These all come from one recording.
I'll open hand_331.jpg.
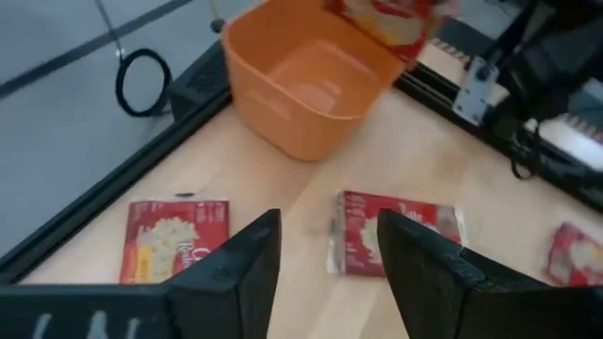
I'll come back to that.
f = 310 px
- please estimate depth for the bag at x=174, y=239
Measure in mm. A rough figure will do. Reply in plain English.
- Relative to the camera, the bag at x=174, y=239 sits at a depth of 310 mm.
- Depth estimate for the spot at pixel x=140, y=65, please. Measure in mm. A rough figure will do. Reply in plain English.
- Measured from the camera, the spot at pixel x=140, y=65 is 1422 mm away.
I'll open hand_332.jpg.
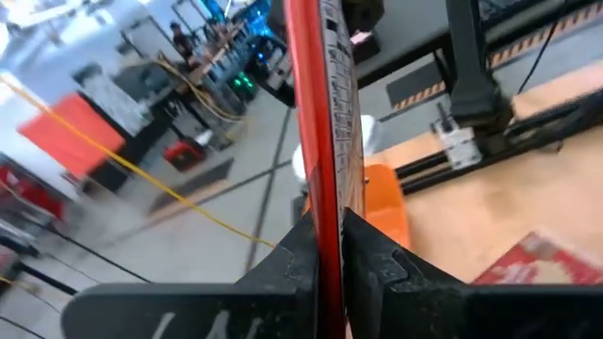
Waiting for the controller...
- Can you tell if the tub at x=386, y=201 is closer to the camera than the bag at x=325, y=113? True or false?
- false
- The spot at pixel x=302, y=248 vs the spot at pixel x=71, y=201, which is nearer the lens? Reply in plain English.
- In this photo, of the spot at pixel x=302, y=248 and the spot at pixel x=71, y=201, the one closer to the camera is the spot at pixel x=302, y=248.
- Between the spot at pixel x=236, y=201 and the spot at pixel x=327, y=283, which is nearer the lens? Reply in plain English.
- The spot at pixel x=327, y=283 and the spot at pixel x=236, y=201 differ in depth, and the closer of them is the spot at pixel x=327, y=283.
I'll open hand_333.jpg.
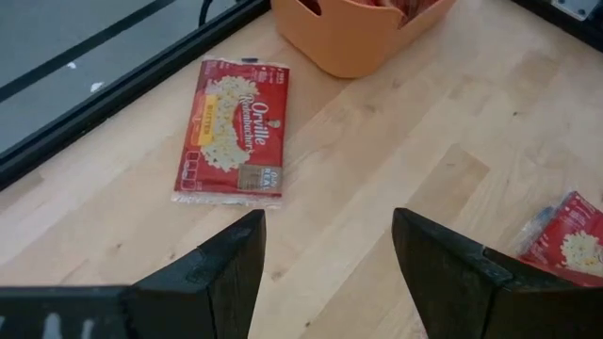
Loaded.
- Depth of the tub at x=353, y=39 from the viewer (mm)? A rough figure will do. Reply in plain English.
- The estimated depth of the tub at x=353, y=39 from the camera is 310 mm.
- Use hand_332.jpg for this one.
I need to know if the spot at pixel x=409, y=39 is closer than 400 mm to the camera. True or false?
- false
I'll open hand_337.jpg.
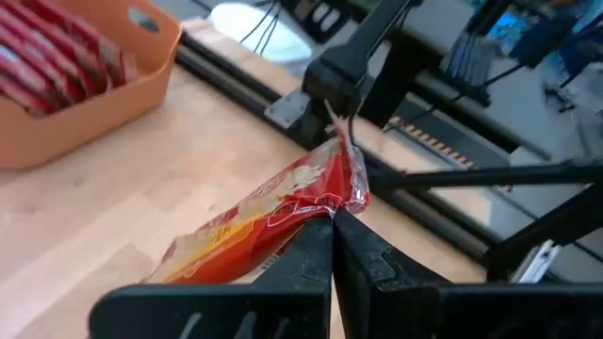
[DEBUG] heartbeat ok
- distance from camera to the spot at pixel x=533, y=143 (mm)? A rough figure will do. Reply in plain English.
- The camera sees the spot at pixel x=533, y=143 at a depth of 671 mm.
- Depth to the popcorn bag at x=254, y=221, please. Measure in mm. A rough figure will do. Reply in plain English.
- Looking through the camera, the popcorn bag at x=254, y=221 is about 114 mm away.
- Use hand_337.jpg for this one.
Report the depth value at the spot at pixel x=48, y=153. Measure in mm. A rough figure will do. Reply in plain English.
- The spot at pixel x=48, y=153 sits 333 mm from the camera.
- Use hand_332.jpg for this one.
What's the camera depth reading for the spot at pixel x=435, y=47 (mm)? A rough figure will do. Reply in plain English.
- Seen from the camera, the spot at pixel x=435, y=47 lies at a depth of 814 mm.
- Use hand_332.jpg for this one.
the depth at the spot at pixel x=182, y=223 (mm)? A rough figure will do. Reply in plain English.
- The spot at pixel x=182, y=223 is at a depth of 3214 mm.
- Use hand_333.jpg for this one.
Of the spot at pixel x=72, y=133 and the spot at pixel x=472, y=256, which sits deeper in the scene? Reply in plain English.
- Of the spot at pixel x=72, y=133 and the spot at pixel x=472, y=256, the more remote from the camera is the spot at pixel x=72, y=133.
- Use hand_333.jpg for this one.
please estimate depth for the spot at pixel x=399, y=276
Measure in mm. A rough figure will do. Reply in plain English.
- Relative to the camera, the spot at pixel x=399, y=276 sits at a depth of 288 mm.
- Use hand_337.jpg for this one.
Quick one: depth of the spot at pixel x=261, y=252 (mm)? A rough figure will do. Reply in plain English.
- The distance between the lens and the spot at pixel x=261, y=252 is 111 mm.
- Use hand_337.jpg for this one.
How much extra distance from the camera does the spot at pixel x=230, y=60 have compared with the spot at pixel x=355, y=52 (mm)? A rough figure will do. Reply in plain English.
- Relative to the camera, the spot at pixel x=230, y=60 is deeper than the spot at pixel x=355, y=52 by 165 mm.
